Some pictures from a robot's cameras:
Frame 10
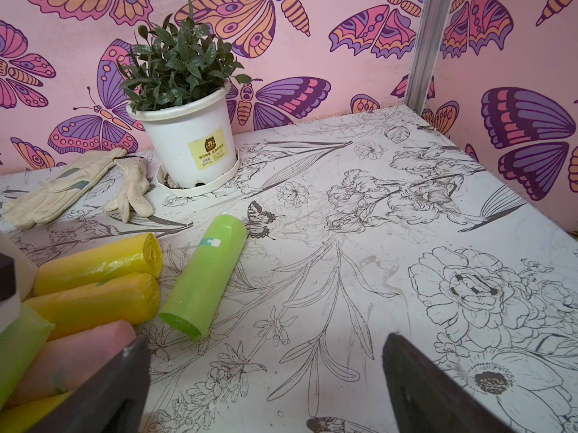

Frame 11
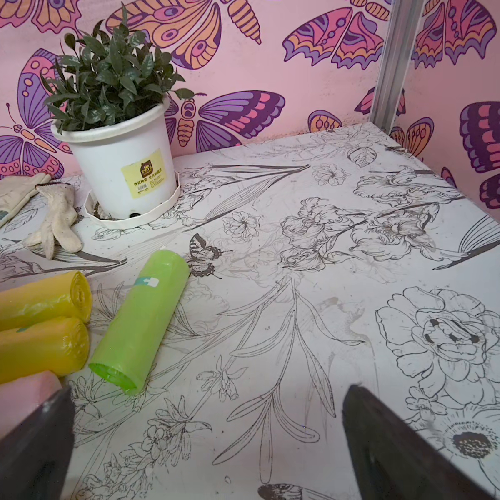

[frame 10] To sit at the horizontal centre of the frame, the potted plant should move right.
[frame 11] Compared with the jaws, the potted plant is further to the left in the image.
